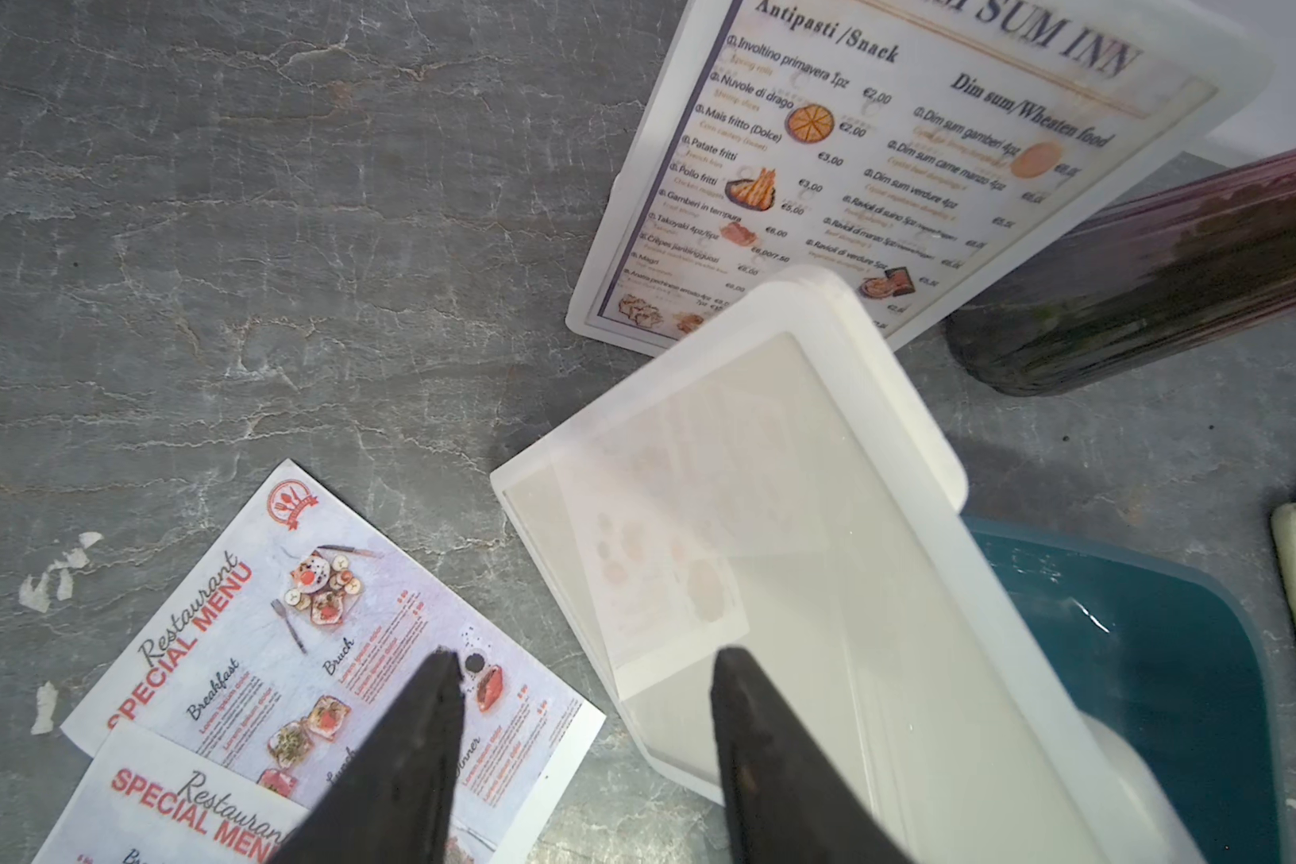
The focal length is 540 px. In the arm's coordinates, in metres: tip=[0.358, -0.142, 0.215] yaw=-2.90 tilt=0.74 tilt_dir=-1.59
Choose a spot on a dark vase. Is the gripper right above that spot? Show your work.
Dark vase: pixel (1192, 263)
Going straight down, the gripper lands at: (490, 574)
Offset right in the picture ≈ 0.324 m
Offset up in the picture ≈ 0.141 m
Picture right, in the arm's axes = (cos(yaw), sin(yaw)) = (cos(-2.90), sin(-2.90)) = (-0.971, -0.239)
Picture up, in the arm's axes = (-sin(yaw), cos(yaw)) = (0.239, -0.971)
Move = offset right · picture right + offset up · picture up = 0.324 · (-0.971, -0.239) + 0.141 · (0.239, -0.971) = (-0.281, -0.214) m
Target = tip + move = (0.358, -0.142) + (-0.281, -0.214) = (0.077, -0.356) m
Distance to move = √((-0.281)² + (-0.214)²) = 0.353 m
Lined up (within 0.02 m)? 0.353 ≥ 0.02, so no
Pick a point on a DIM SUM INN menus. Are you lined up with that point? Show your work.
DIM SUM INN menus: pixel (922, 84)
Going straight down, the gripper lands at: (490, 574)
Offset right in the picture ≈ 0.120 m
Offset up in the picture ≈ 0.156 m
Picture right, in the arm's axes = (cos(yaw), sin(yaw)) = (cos(-2.90), sin(-2.90)) = (-0.971, -0.239)
Picture up, in the arm's axes = (-sin(yaw), cos(yaw)) = (0.239, -0.971)
Move = offset right · picture right + offset up · picture up = 0.120 · (-0.971, -0.239) + 0.156 · (0.239, -0.971) = (-0.079, -0.180) m
Target = tip + move = (0.358, -0.142) + (-0.079, -0.180) = (0.279, -0.322) m
Distance to move = √((-0.079)² + (-0.180)²) = 0.197 m
Lined up (within 0.02 m)? 0.197 ≥ 0.02, so no
